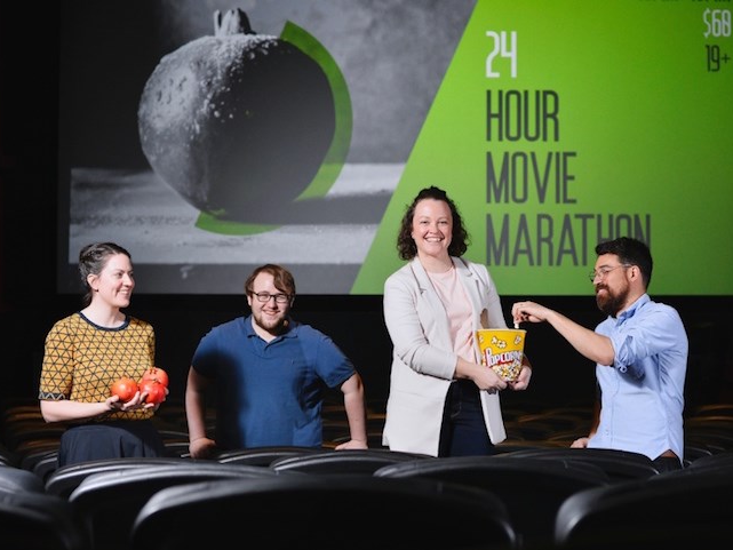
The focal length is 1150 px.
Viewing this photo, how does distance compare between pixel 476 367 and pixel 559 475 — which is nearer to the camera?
pixel 559 475

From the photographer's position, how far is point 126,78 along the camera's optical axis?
8278 millimetres

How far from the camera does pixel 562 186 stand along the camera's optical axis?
8.16 meters

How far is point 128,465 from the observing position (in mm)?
2056

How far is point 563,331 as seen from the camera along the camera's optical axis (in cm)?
369

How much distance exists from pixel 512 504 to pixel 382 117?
6.38 m

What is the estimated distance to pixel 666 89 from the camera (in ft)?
26.8

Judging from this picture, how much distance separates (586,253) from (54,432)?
171 inches

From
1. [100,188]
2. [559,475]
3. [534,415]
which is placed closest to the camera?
[559,475]

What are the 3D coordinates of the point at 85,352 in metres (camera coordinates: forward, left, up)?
(3.45, 0.84, -0.23)

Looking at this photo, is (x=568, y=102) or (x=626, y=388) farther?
(x=568, y=102)

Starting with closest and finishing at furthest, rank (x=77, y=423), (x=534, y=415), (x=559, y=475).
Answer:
(x=559, y=475) < (x=77, y=423) < (x=534, y=415)

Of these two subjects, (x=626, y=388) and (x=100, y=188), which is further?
(x=100, y=188)

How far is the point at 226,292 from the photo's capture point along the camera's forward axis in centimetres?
820

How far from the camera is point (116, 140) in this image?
27.2 ft

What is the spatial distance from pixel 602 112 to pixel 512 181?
2.65 feet

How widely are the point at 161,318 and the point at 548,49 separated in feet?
11.1

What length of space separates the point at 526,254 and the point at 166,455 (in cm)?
474

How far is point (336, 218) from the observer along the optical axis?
8.22 metres

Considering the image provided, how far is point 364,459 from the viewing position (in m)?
2.34

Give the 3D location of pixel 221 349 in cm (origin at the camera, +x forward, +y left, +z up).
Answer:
(399, 50, -26)

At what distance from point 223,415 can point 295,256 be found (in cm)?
428

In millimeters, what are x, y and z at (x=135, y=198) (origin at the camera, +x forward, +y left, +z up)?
(8231, 1647, 546)
